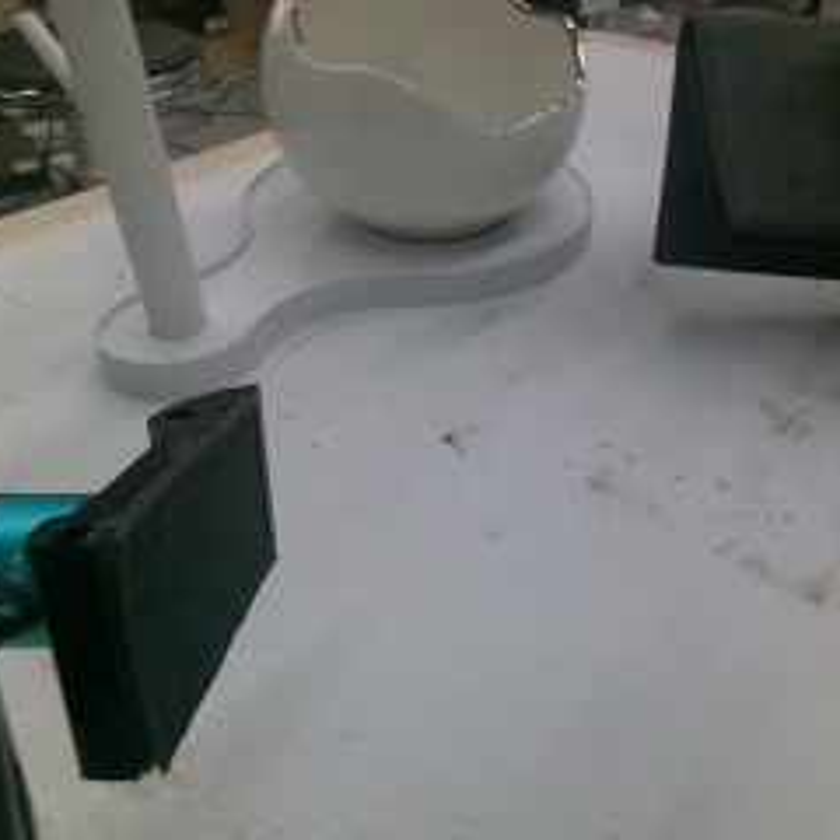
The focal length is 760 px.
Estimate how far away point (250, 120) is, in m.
2.30
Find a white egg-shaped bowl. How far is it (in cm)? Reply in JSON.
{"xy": [449, 148], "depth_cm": 28.1}
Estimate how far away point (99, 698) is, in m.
0.07
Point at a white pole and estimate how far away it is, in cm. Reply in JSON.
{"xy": [110, 78], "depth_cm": 22.0}
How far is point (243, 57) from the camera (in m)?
2.60
